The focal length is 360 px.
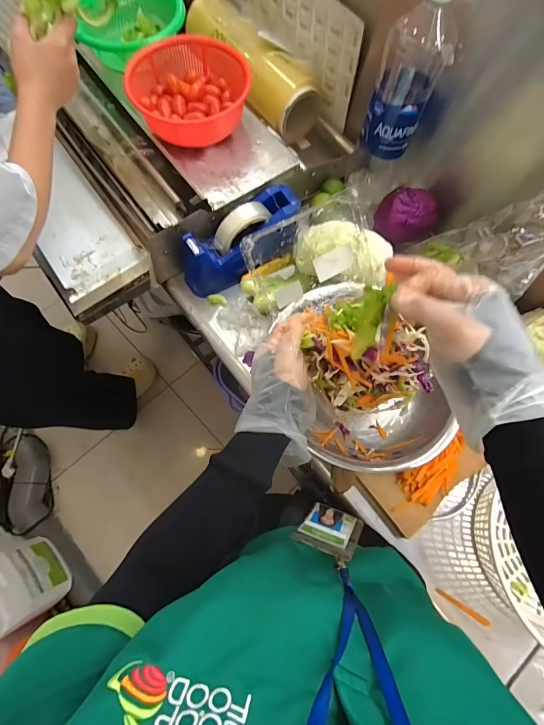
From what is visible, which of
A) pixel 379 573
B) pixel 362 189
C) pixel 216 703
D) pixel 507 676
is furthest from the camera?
pixel 362 189

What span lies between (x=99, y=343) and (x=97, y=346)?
0.02 meters

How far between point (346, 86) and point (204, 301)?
1.568 feet

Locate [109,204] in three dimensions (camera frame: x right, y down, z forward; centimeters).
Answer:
(-28.3, -27.6, 63.7)

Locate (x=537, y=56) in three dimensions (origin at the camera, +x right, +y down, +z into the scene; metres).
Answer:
(0.509, -0.586, 0.698)

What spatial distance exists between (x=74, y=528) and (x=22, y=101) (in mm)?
1264

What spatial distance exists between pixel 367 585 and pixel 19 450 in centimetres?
135.5

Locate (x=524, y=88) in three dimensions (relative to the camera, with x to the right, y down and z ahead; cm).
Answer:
(51.1, -55.5, 73.7)

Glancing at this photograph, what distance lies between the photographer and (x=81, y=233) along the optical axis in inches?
23.45

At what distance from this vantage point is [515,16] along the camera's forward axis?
685mm

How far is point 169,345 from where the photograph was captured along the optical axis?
4.729 feet

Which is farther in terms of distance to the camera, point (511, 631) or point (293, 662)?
point (511, 631)

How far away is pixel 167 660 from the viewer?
0.21m

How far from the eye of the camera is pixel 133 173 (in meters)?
0.58

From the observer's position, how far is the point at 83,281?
1.894ft

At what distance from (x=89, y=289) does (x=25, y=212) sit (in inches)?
5.47

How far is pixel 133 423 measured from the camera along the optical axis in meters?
1.35

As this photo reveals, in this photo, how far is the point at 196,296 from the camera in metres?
0.62

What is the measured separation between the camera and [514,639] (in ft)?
1.54

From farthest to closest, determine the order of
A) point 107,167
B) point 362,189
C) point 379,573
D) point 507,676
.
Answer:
point 362,189
point 107,167
point 507,676
point 379,573

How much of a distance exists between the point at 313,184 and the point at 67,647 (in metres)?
0.73

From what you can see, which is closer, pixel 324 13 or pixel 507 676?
pixel 507 676

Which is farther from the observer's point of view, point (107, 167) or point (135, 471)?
point (135, 471)
